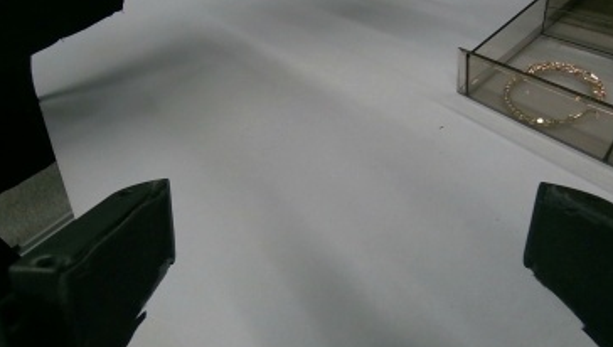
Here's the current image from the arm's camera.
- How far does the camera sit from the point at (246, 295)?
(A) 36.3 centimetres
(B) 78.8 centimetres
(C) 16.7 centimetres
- (C) 16.7 centimetres
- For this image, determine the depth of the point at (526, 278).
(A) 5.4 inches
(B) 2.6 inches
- (A) 5.4 inches
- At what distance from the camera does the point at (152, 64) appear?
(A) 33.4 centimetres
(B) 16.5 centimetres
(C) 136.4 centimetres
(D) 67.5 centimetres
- (A) 33.4 centimetres
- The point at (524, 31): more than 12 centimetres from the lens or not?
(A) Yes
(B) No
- (A) Yes
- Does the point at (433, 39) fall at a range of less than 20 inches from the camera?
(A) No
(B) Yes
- (B) Yes
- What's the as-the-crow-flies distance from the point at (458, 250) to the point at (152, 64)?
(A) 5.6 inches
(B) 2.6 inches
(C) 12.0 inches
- (C) 12.0 inches
